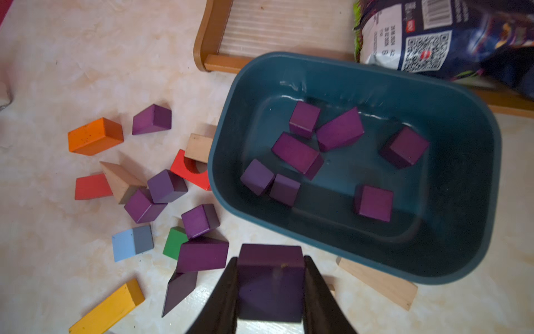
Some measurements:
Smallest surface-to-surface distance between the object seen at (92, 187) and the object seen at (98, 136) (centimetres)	3.1
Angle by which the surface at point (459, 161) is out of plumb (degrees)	3
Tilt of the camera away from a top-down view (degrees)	12
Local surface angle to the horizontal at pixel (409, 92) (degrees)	85
